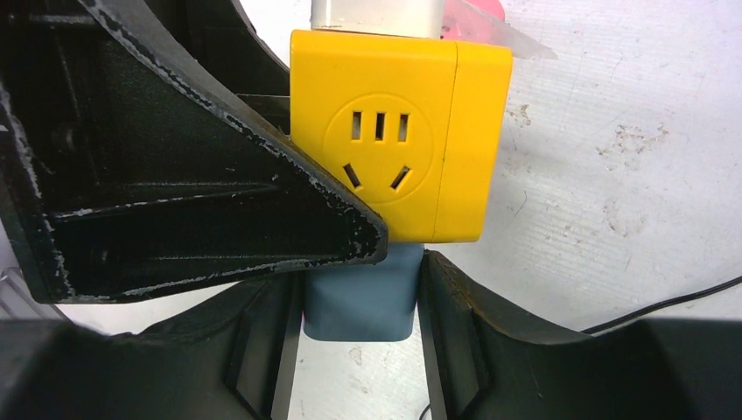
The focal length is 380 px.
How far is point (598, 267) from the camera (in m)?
0.23
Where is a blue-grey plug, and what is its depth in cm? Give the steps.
Pixel: (359, 293)
Endpoints: (305, 292), (416, 292)
Span in pixels = 416 - 305 = 111 px
Real span ≈ 3.8 cm
Distance from the camera = focal length * real span / span in pixels = 380 * 3.8 / 111 = 13.0 cm
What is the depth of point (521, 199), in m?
0.25
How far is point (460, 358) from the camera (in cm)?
8.0
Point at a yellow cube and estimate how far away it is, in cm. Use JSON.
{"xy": [394, 131], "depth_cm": 10.2}
